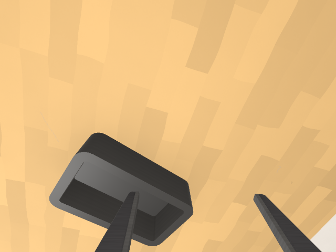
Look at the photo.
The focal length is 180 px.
Query: How much is the distance from the tray at pixel [110, 191] to point [132, 18], in centimeters?
Result: around 12.6 centimeters
Query: Need depth of the tray at pixel [110, 191] from the camera. Give it in centimeters.
Result: around 14.5 centimeters
Query: If I'm looking through this camera, how far away is point [147, 219], in centimeters?
Result: around 15.2 centimeters
Query: Find the real distance, not the image one, between point [35, 68] and point [147, 219]. Give it in centimeters.
Result: around 13.9 centimeters
